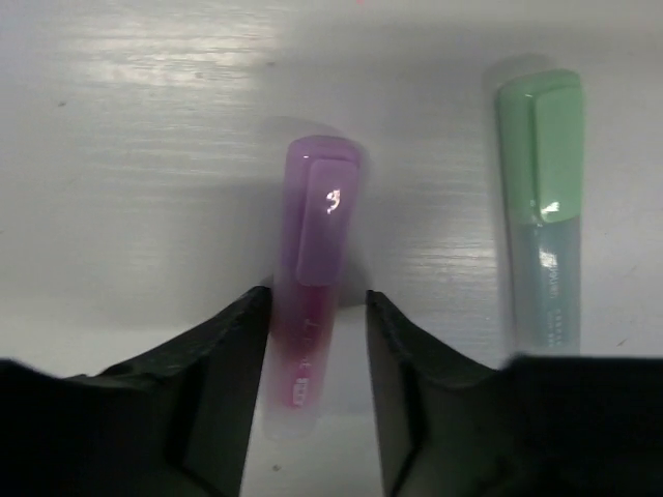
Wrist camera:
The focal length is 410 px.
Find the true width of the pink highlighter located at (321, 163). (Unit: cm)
2.3 cm.
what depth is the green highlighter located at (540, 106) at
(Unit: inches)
4.8 in.
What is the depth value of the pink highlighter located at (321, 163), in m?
0.126 m.
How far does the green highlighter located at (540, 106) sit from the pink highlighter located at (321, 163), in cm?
6.8 cm.
